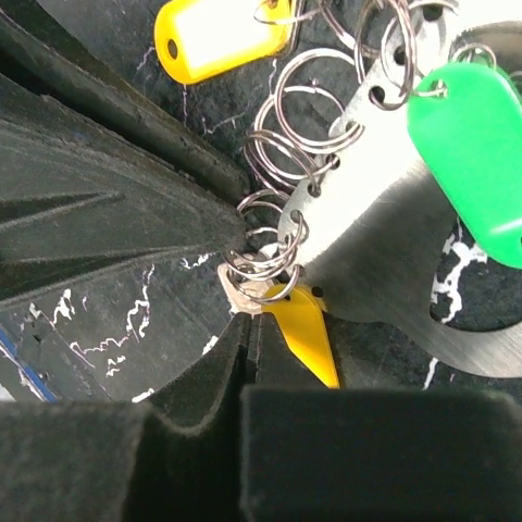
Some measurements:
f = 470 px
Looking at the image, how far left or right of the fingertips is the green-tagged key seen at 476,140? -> Just about 48mm to the right.
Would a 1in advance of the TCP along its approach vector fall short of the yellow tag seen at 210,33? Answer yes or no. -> yes
